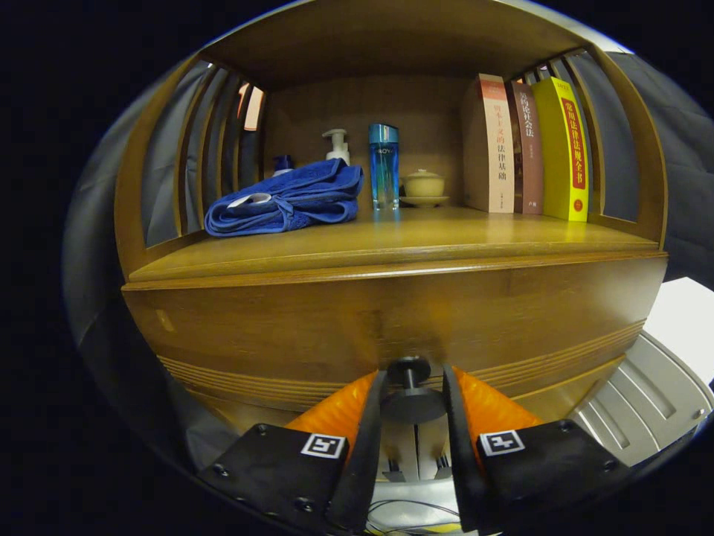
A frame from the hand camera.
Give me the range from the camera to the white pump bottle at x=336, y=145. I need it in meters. 0.410
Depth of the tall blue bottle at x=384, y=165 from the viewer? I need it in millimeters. 396
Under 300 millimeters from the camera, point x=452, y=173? No.
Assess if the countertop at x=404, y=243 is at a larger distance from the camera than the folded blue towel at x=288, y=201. No.
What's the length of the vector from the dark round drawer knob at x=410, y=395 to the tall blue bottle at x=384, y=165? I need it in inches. 16.0
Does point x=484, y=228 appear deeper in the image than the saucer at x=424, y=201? No.
